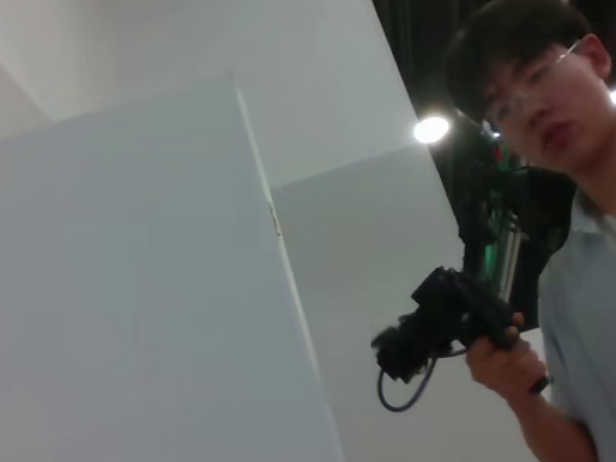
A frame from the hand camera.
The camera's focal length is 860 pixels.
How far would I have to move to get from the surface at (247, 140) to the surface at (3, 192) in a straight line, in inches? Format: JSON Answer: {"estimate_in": 12.1}
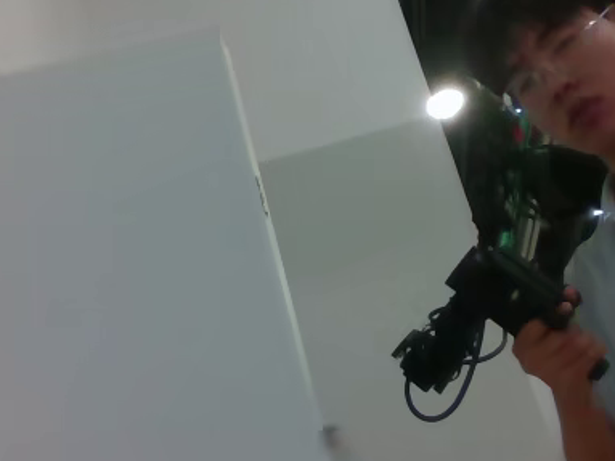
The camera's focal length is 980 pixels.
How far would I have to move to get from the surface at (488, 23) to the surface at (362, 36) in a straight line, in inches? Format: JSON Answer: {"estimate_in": 53.7}
